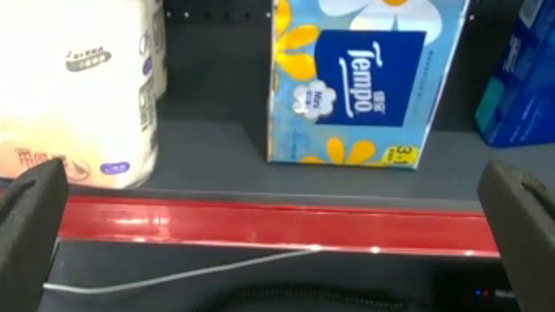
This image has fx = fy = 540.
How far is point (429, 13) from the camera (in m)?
0.37
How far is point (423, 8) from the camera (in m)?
0.37
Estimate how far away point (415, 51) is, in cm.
39.3
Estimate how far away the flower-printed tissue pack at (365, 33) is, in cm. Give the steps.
True span ≈ 13.1 cm
Edge pixels: (274, 32), (459, 35)
Apparent span = √((459 − 274)² + (35 − 32)²) = 185 px
Depth = focal length × true span ÷ apparent span = 540 × 13.1 ÷ 185 = 38.2 cm
